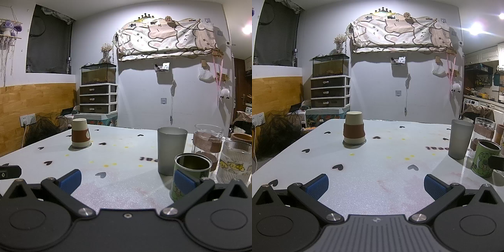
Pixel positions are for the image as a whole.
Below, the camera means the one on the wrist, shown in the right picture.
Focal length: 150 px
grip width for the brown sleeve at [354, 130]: 44 mm.
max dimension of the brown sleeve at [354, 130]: 70 mm.
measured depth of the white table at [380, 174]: 326 mm.
